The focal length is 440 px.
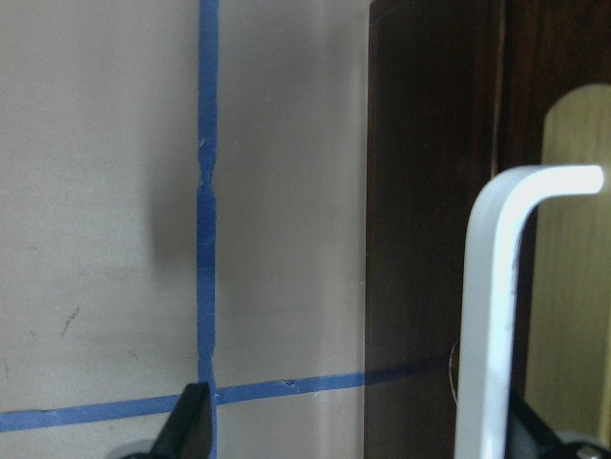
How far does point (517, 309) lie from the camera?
0.472 feet

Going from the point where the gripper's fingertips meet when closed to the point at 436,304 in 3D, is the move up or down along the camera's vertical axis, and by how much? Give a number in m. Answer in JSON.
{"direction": "up", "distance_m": 0.024}

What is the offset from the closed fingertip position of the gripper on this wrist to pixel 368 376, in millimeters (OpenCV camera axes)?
(26, 36, 126)

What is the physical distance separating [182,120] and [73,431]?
0.182 m

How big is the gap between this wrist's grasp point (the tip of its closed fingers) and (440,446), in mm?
84

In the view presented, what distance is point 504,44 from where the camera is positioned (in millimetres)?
153

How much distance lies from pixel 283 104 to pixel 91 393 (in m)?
0.193

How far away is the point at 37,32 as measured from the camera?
0.701ft

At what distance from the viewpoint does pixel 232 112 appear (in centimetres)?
24.5

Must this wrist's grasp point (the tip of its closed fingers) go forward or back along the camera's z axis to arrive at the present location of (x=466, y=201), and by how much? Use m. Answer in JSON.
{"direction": "forward", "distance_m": 0.019}

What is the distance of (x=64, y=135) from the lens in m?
0.223

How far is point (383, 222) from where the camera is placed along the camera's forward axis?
0.828ft

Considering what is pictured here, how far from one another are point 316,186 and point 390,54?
0.272 feet

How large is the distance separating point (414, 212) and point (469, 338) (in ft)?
0.295

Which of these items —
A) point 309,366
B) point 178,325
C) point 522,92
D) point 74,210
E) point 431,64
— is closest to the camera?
point 522,92

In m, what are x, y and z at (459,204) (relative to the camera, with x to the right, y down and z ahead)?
(0.063, -0.011, 0.184)

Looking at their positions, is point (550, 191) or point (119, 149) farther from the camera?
point (119, 149)

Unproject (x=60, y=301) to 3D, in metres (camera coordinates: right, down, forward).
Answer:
(-0.131, 0.037, 0.234)

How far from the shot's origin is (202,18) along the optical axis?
0.768ft

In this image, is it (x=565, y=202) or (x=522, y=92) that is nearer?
(x=565, y=202)

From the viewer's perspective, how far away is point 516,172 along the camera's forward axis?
0.408 ft

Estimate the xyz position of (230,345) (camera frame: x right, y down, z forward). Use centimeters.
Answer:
(-4.6, 6.8, 26.4)

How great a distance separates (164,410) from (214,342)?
0.158 feet

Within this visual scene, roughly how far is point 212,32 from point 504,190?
0.595 ft

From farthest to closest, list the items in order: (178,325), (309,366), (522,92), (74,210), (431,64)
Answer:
(309,366), (178,325), (74,210), (431,64), (522,92)

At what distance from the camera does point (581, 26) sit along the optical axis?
12.6 centimetres

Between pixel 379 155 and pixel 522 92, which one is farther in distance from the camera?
pixel 379 155
